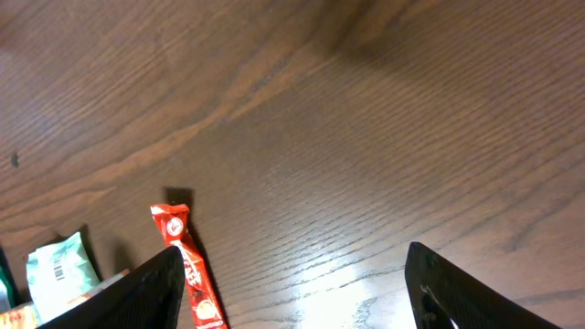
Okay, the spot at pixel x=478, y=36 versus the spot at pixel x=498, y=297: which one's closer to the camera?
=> The spot at pixel x=498, y=297, I think.
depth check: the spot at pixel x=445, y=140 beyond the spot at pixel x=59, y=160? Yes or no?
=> No
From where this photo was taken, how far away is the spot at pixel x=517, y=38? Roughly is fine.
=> Approximately 19 centimetres.
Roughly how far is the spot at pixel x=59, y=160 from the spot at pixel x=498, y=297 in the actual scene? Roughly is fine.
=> I get 38 centimetres.
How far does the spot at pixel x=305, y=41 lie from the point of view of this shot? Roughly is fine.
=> Close to 23 centimetres.
